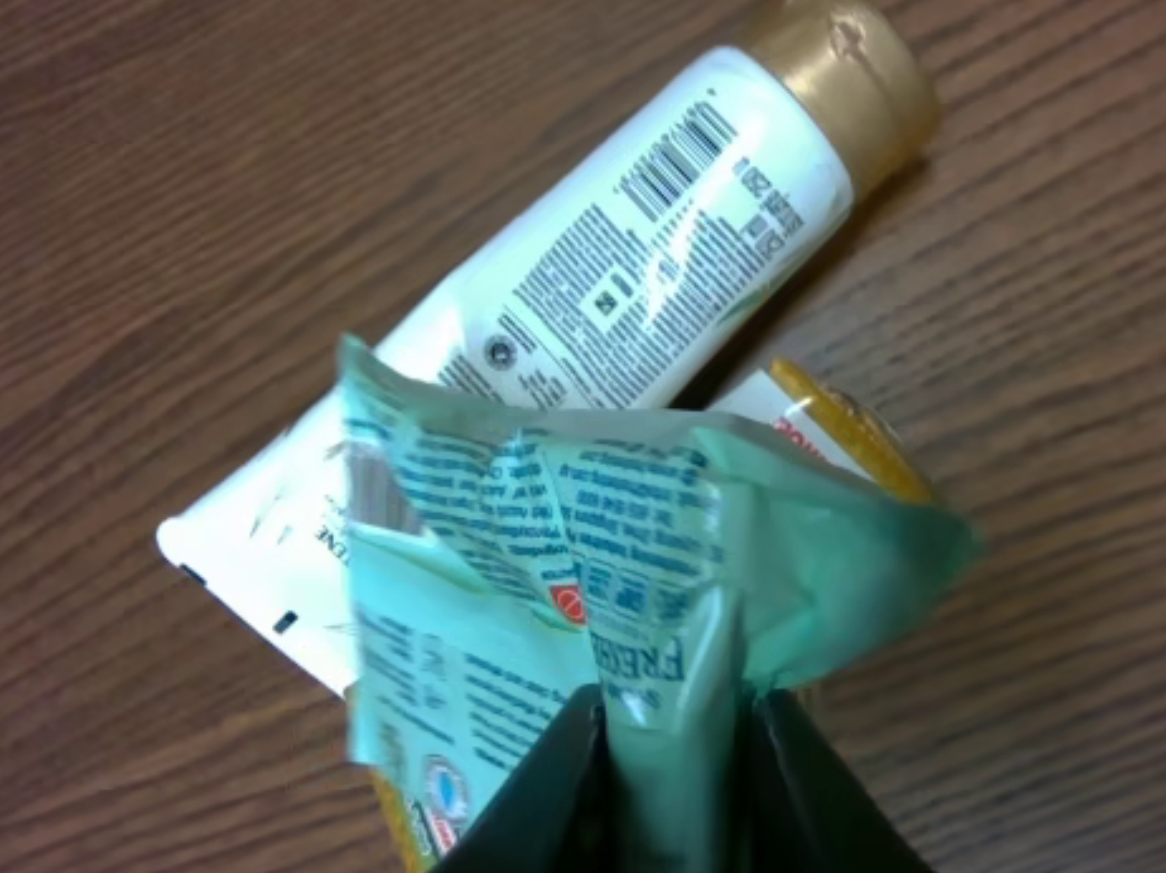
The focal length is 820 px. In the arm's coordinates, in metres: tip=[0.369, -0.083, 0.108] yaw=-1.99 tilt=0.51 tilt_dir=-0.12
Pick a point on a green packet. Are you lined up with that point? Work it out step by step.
Green packet: at (647, 553)
Going straight down, the gripper lands at: (679, 733)
Error right in the image: about -0.001 m
Error up in the image: about 0.022 m
Image right, in the arm's axes = (cos(yaw), sin(yaw)) = (cos(-1.99), sin(-1.99)) = (-0.407, -0.913)
Image up, in the arm's axes = (-sin(yaw), cos(yaw)) = (0.913, -0.407)
Move = error right * image right + error up * image up = -0.001 * (-0.407, -0.913) + 0.022 * (0.913, -0.407) = (0.020, -0.008) m
Target = tip + move = (0.369, -0.083) + (0.020, -0.008) = (0.389, -0.091) m
Length of the move = sqrt(0.020^2 + (-0.008)^2) = 0.022 m
Lined up (within 0.02 m)? 0.022 >= 0.02, so no
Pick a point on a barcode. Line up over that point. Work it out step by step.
Barcode: at (692, 145)
Going straight down, the gripper lands at: (679, 733)
Error right in the image: about -0.010 m
Error up in the image: about 0.099 m
Image right, in the arm's axes = (cos(yaw), sin(yaw)) = (cos(-1.99), sin(-1.99)) = (-0.407, -0.913)
Image up, in the arm's axes = (-sin(yaw), cos(yaw)) = (0.913, -0.407)
Move = error right * image right + error up * image up = -0.010 * (-0.407, -0.913) + 0.099 * (0.913, -0.407) = (0.094, -0.031) m
Target = tip + move = (0.369, -0.083) + (0.094, -0.031) = (0.463, -0.114) m
Length of the move = sqrt(0.094^2 + (-0.031)^2) = 0.099 m
Lined up before moving (within 0.02 m)? 0.099 >= 0.02, so no
